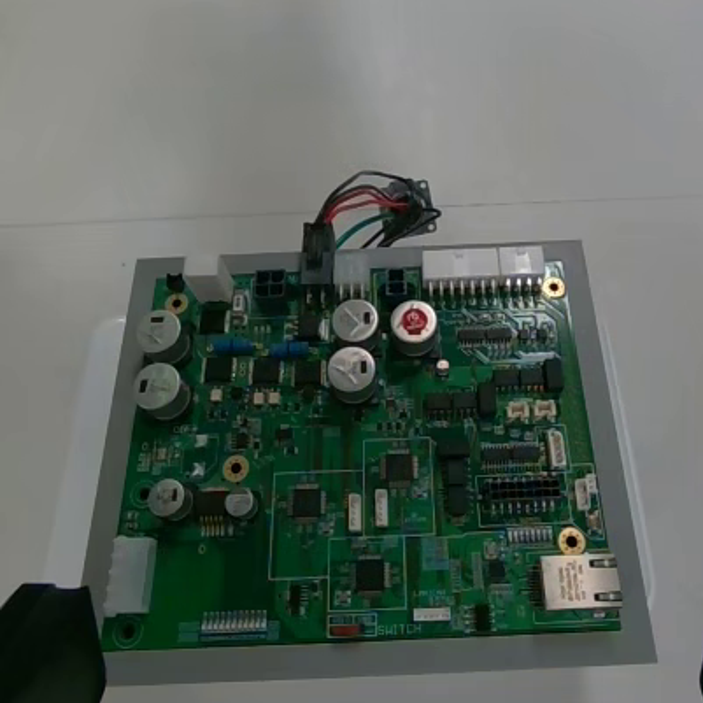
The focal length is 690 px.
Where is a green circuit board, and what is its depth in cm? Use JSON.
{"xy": [481, 477], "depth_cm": 24.9}
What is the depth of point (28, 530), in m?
0.38
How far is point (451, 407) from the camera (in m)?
0.26
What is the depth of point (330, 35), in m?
0.58
